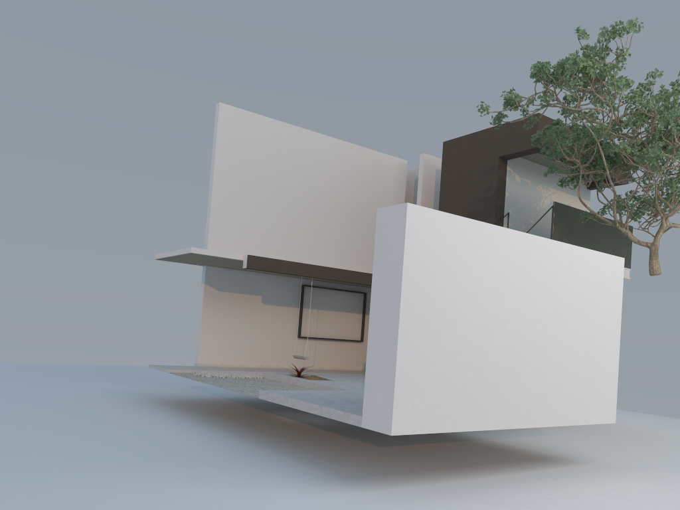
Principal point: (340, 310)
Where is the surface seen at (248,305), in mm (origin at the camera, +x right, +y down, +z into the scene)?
(-2092, -120, 13336)

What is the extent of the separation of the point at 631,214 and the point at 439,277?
5559mm

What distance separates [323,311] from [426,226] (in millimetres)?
8556

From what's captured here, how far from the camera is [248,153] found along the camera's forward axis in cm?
1330

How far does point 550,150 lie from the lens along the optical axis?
34.4 ft

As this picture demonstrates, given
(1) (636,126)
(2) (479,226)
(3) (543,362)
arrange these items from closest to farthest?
(2) (479,226), (3) (543,362), (1) (636,126)

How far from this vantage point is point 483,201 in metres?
13.2

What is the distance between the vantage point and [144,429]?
28.4ft

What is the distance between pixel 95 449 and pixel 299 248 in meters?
7.94

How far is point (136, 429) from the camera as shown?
337 inches

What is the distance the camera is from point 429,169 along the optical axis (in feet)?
50.8

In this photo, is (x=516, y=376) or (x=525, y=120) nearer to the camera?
(x=516, y=376)

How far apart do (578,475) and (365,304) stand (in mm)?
8229

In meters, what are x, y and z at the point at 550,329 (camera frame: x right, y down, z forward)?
(2.65, 0.24, 7.39)

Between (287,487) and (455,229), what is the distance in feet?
10.7

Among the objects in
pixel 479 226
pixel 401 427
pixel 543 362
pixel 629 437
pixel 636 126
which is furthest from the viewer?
pixel 629 437

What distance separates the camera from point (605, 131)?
29.7 ft

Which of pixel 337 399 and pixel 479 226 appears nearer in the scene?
pixel 479 226

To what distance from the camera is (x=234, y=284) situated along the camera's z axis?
43.1ft

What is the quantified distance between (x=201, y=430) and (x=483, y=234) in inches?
202

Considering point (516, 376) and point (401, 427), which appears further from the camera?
point (516, 376)

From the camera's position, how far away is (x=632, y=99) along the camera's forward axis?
928cm

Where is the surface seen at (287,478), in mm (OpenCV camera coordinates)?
(-577, 1838, 6412)
